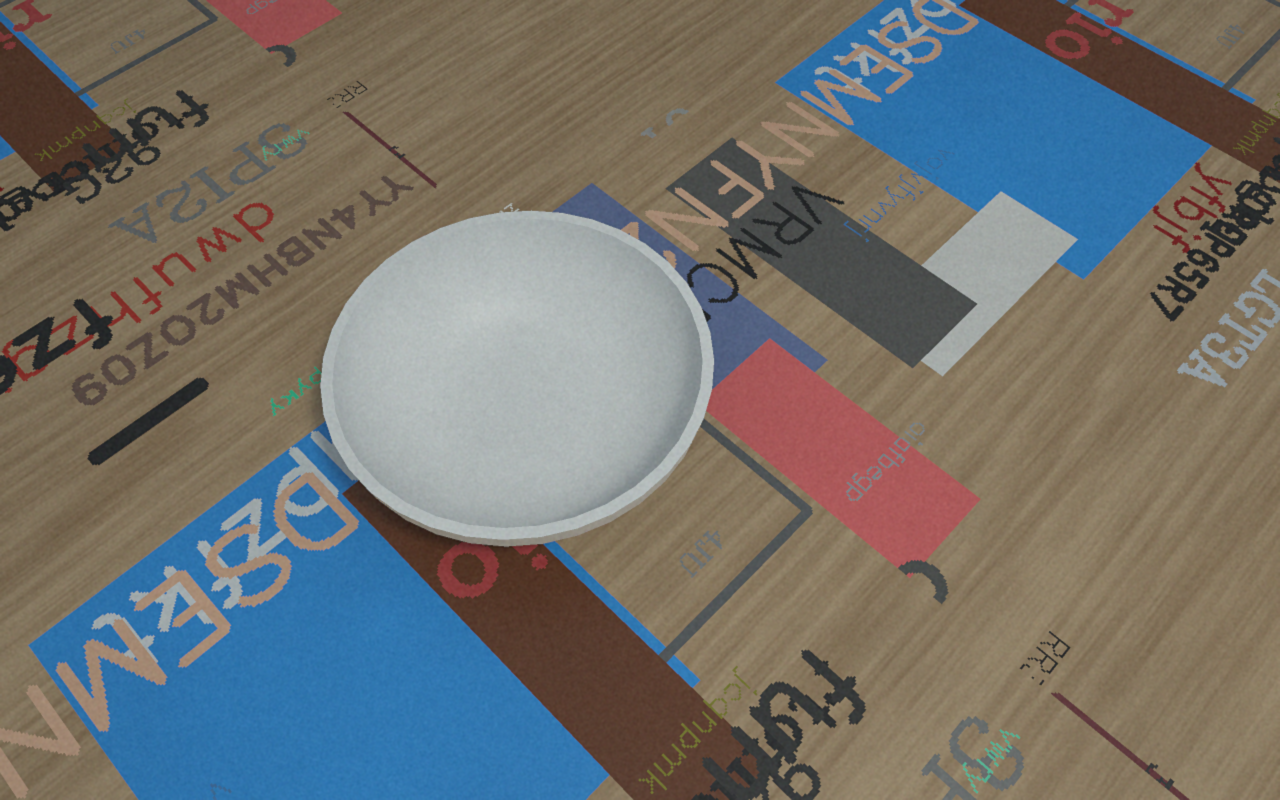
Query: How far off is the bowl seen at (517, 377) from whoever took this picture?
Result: About 29 centimeters.
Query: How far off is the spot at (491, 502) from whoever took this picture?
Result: About 27 centimeters.
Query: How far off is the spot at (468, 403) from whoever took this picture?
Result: About 29 centimeters.
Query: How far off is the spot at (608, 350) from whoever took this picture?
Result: About 30 centimeters.
